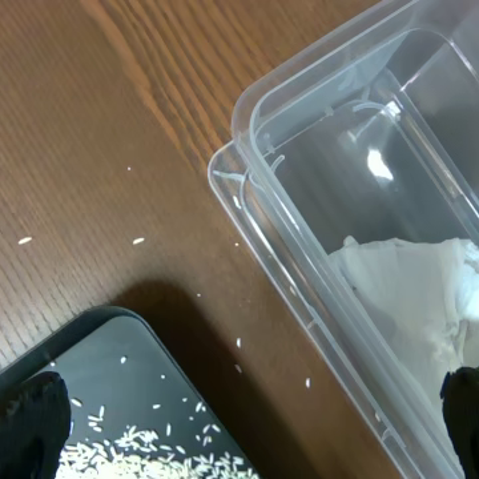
lateral correction for the white tissue at (434,292)	right 10.7 cm
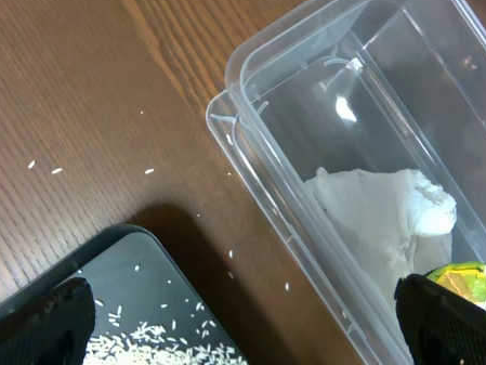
lateral correction for the white tissue at (390,212)	right 10.7 cm
